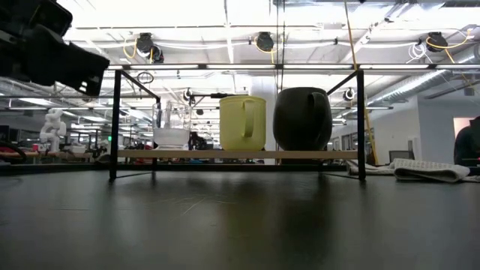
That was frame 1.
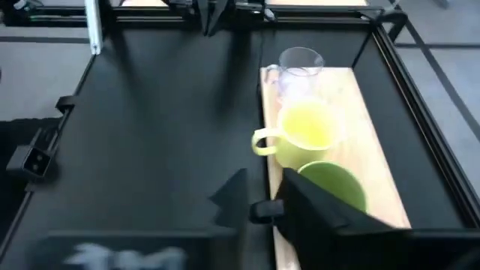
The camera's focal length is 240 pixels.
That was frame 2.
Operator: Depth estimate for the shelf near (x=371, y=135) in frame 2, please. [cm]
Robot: 42.1 cm.
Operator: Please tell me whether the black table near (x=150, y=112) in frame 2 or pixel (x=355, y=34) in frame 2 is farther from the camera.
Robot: Pixel (x=355, y=34) in frame 2.
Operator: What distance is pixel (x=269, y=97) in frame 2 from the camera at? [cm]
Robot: 47.0 cm.
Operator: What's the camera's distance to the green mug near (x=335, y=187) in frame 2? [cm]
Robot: 28.4 cm.
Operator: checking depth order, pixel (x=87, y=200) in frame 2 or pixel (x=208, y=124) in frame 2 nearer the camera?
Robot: Pixel (x=87, y=200) in frame 2.
